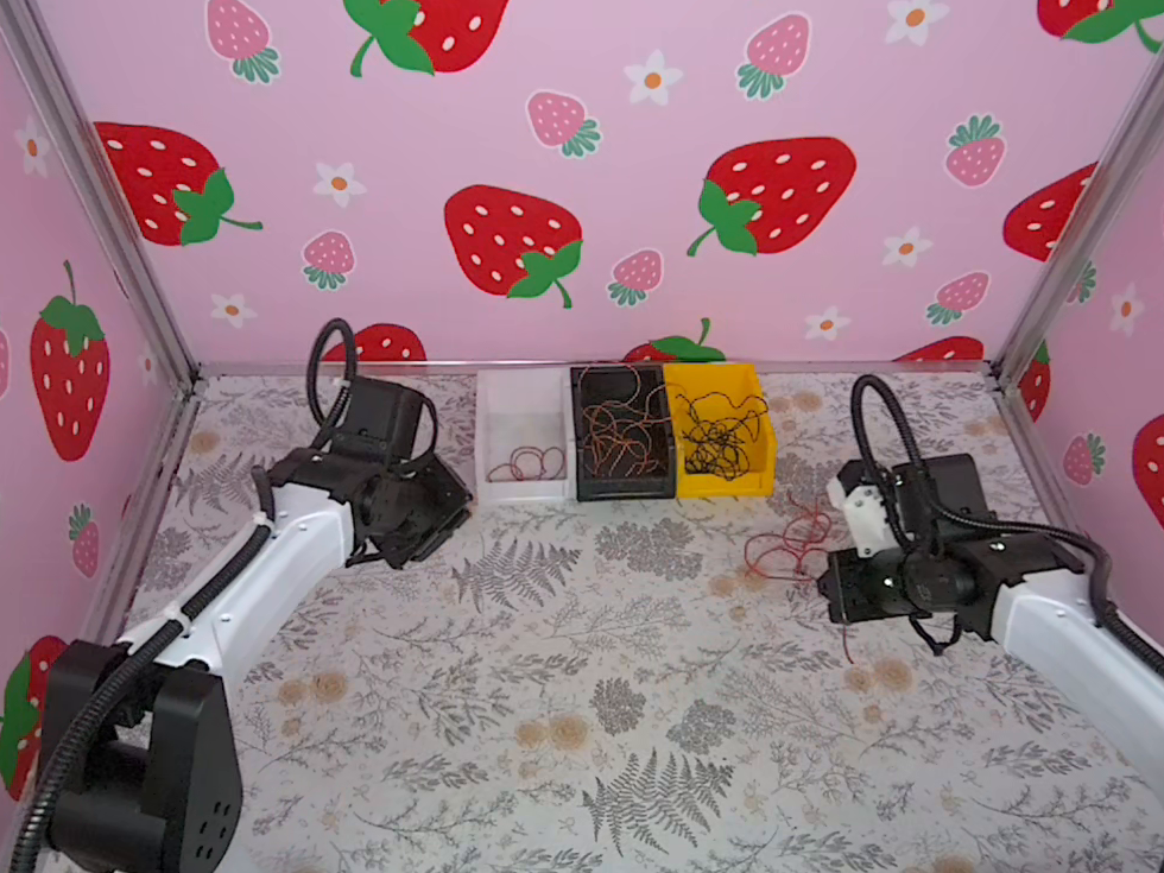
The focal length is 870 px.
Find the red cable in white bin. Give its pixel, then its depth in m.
(522, 462), 1.111 m
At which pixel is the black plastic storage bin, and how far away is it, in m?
(620, 417), 1.137 m
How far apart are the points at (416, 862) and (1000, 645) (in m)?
0.56
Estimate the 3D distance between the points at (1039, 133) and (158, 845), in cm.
110.9
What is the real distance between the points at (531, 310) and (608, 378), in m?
0.14
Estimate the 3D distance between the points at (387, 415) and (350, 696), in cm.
37.9
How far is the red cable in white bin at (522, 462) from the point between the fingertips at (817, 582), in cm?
40.1
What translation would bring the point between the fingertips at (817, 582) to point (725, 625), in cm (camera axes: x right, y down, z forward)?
-7.5, 6.3, 9.7
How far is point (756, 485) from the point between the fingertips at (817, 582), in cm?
20.2
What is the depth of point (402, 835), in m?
0.84
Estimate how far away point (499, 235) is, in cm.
111.9
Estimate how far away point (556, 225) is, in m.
1.10
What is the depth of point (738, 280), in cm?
116.5
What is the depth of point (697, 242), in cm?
112.1
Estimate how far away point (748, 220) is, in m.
1.10
